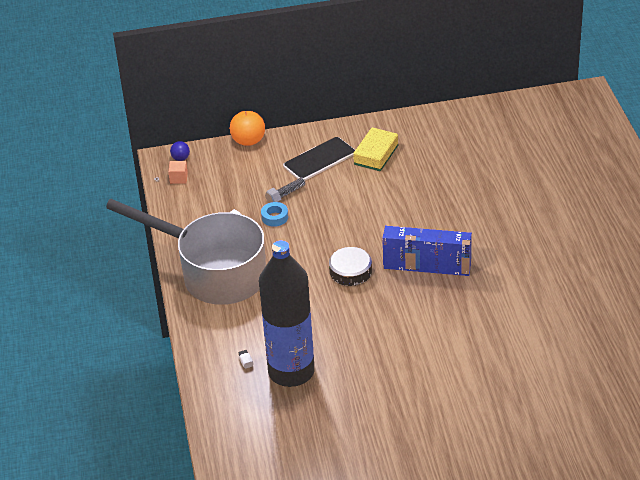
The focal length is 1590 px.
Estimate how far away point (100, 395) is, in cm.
401.3
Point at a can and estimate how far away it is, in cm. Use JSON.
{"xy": [350, 266], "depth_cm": 312.6}
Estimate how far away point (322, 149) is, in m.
3.449
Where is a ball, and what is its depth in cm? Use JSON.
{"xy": [179, 151], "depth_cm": 342.6}
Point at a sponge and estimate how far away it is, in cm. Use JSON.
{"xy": [375, 149], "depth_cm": 340.0}
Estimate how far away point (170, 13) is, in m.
5.297
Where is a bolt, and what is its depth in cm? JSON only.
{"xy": [284, 190], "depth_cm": 332.9}
